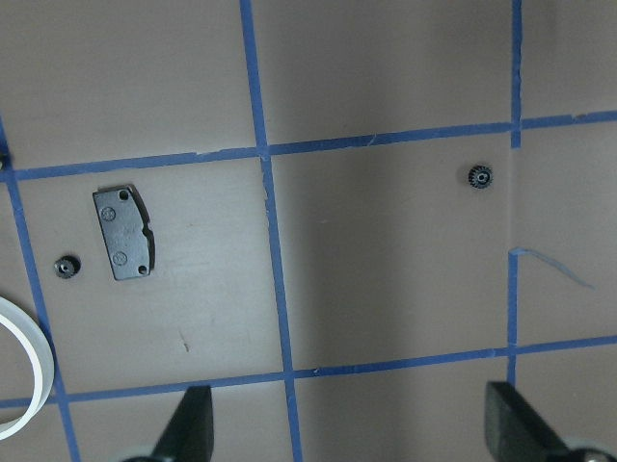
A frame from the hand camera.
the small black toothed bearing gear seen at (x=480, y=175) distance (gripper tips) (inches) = 13.1
